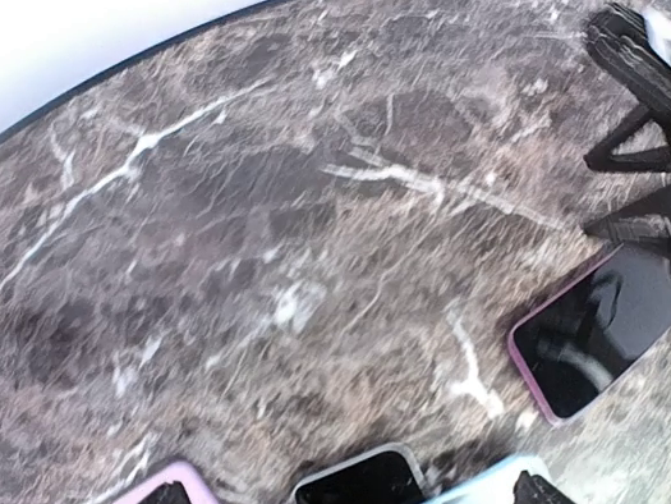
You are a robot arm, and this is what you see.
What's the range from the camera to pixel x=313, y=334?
Around 25.2cm

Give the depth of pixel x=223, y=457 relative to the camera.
Around 22.9cm

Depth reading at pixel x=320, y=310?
Around 25.7cm

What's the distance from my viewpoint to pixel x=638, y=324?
Around 25.1cm

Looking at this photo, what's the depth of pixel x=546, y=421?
Around 23.5cm

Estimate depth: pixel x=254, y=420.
Around 23.6cm

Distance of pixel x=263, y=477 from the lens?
Around 22.5cm

